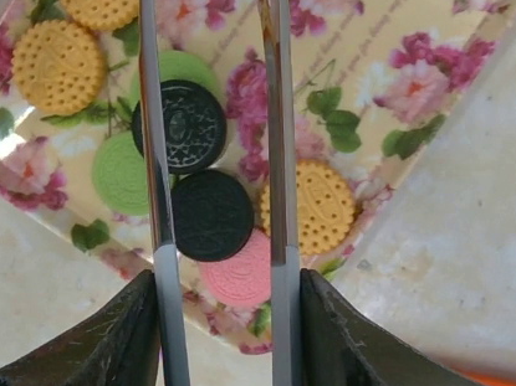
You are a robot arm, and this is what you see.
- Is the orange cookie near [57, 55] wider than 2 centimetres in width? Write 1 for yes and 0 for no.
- 1
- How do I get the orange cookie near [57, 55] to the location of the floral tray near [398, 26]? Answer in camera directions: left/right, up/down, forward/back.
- 17.3 centimetres right, then 1.4 centimetres up, then 0.2 centimetres back
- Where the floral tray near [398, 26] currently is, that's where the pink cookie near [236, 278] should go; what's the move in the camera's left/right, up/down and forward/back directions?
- 8.2 centimetres right, then 12.9 centimetres up, then 1.4 centimetres back
